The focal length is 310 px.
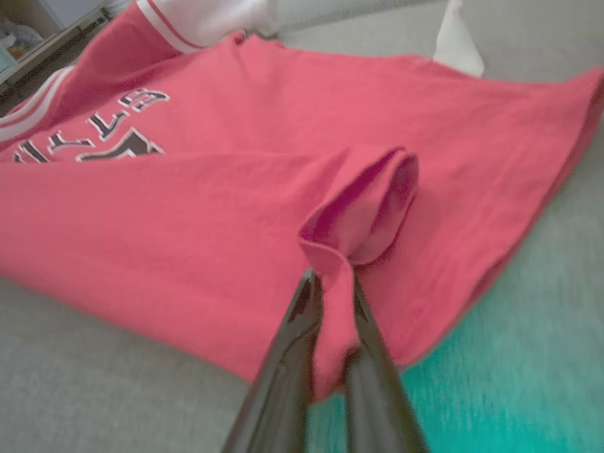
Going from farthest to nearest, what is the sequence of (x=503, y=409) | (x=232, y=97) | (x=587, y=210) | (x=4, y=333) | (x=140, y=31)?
(x=140, y=31) → (x=232, y=97) → (x=4, y=333) → (x=587, y=210) → (x=503, y=409)

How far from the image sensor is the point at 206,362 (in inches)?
3.97

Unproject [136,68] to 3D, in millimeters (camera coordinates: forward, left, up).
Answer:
(281, 140, 134)

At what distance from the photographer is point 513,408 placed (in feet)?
0.23

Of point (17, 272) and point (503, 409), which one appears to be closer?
point (503, 409)

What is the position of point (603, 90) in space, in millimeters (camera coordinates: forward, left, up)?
(109, -114, 52)

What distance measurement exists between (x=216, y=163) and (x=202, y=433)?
101 millimetres

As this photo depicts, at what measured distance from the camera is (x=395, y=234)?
103 mm

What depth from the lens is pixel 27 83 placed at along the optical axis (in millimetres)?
2044

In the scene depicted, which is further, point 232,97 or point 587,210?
point 232,97

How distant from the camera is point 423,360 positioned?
3.25 inches

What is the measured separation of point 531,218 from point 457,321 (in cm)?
4.5

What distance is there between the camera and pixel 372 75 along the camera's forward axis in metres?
0.18

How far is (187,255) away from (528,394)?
0.12 metres

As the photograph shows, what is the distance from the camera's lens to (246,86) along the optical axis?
0.653 ft

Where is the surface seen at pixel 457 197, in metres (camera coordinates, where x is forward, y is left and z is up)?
(0.109, -0.056, 0.010)

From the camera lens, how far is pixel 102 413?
100mm

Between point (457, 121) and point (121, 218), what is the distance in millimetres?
152

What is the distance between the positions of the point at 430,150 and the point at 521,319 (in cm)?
7.6

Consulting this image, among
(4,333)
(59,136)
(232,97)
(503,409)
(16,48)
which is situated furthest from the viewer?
(16,48)

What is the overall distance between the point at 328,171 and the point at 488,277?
6.6 centimetres

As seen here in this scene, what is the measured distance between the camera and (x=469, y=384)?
0.07 metres

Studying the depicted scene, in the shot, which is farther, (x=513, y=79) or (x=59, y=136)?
(x=59, y=136)
